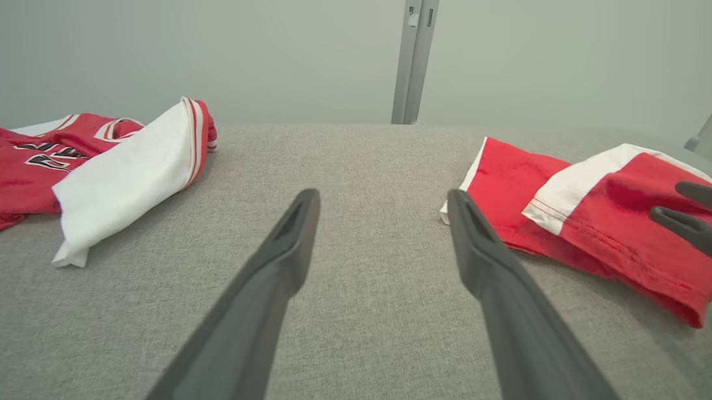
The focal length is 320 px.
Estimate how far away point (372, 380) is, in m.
0.171
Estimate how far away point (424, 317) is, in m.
0.204
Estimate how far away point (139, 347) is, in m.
0.164
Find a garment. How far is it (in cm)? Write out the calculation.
Pixel: (150, 167)
Edges: (62, 230), (211, 117)
Size in the image = sqrt((211 - 62)^2 + (230 - 117)^2) = 187 px
Physical size: about 14.0 cm
Distance = focal length * physical size / size in the image = 320 * 14.0 / 187 = 24.0 cm
